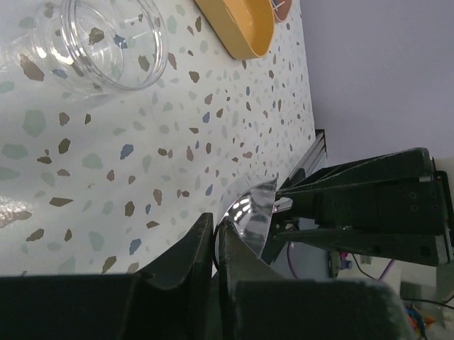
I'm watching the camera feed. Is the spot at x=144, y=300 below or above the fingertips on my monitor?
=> The spot at x=144, y=300 appears below the fingertips in the 2D image.
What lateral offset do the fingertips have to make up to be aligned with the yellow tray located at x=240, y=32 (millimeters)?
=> The lateral offset of the yellow tray located at x=240, y=32 from the gripper fingertips is 22mm to the right.
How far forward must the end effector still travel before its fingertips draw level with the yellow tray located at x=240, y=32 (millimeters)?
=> Counting only the direction the gripper points, the yellow tray located at x=240, y=32 is ahead of the jaw tips by 301mm.
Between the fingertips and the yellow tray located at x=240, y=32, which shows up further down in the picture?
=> The fingertips are further down in the picture.
